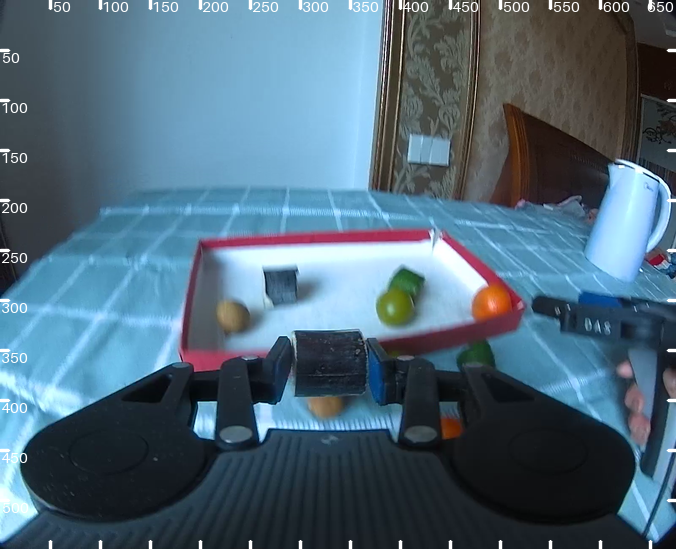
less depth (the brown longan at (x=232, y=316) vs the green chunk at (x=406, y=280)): brown longan
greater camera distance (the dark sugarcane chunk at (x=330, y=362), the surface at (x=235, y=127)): surface at (x=235, y=127)
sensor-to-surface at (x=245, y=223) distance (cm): 47.9
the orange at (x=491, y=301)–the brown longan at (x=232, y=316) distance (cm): 22.8
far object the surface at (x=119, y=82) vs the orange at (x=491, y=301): surface at (x=119, y=82)
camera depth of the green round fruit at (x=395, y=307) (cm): 26.2
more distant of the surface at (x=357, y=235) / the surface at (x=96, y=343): surface at (x=357, y=235)
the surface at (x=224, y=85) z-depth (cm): 70.0
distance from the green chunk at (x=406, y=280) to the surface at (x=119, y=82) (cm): 84.8
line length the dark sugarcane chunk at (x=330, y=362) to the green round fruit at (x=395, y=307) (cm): 14.7
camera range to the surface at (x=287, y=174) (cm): 87.9
